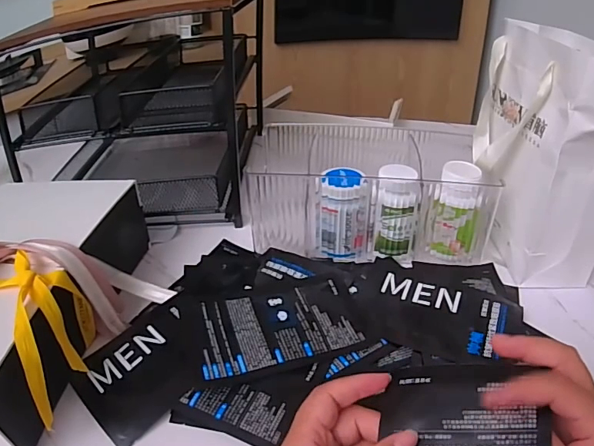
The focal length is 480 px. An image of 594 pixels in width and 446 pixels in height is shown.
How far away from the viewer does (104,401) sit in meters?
0.352

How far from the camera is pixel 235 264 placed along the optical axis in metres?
0.476

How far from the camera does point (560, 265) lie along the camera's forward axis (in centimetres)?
44.4

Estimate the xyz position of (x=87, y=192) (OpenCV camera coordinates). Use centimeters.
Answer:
(-22.6, -4.0, 47.6)

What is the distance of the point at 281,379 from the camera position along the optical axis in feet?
1.181

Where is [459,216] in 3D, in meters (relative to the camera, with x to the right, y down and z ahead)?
(0.163, -0.009, 0.461)

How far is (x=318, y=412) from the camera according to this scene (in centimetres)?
24.9

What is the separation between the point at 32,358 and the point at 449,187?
1.386 ft

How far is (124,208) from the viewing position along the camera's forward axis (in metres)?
0.475

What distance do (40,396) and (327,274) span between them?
285mm

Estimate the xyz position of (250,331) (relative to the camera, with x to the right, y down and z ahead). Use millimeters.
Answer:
(-40, 91, 394)

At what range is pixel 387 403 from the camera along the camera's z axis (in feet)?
0.849

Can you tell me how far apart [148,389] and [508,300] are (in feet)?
1.143

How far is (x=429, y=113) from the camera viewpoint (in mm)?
1577

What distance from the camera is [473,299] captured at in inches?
16.87
